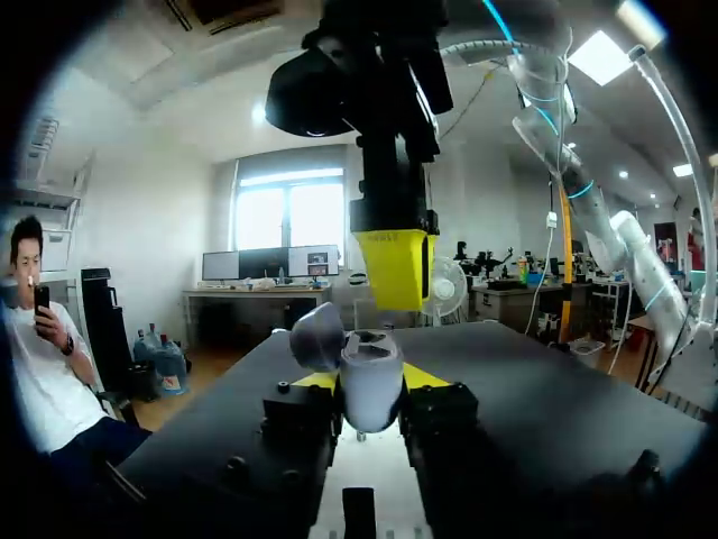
Operator: Estimate the distance between the camera and point (378, 318).
a. 4.65 m
b. 8.67 m
c. 2.50 m
d. 16.14 m
Robot: c
Operator: Estimate the distance between the camera and point (507, 427).
a. 0.40 m
b. 1.64 m
c. 0.20 m
d. 0.81 m
Robot: c
Operator: Estimate the distance between the camera and point (505, 376).
a. 0.59 m
b. 1.10 m
c. 0.17 m
d. 0.32 m
Robot: d
Operator: Estimate the distance between the camera and point (536, 166).
a. 7.48 m
b. 4.45 m
c. 1.58 m
d. 2.65 m
Robot: d
